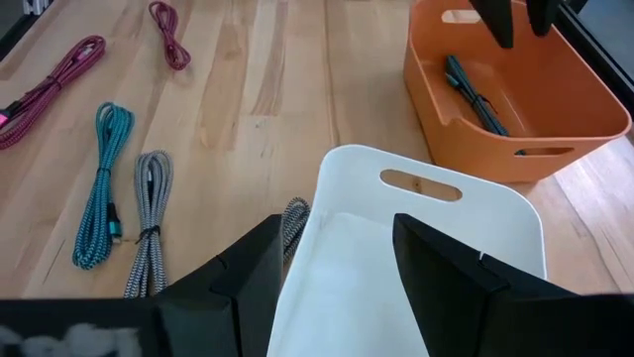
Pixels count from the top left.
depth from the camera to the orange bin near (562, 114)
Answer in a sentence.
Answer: It's 310 millimeters away.
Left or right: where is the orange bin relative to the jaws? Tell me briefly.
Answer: Going by the photo, right.
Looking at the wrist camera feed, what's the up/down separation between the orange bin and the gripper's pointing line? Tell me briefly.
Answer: About 3 millimeters up.
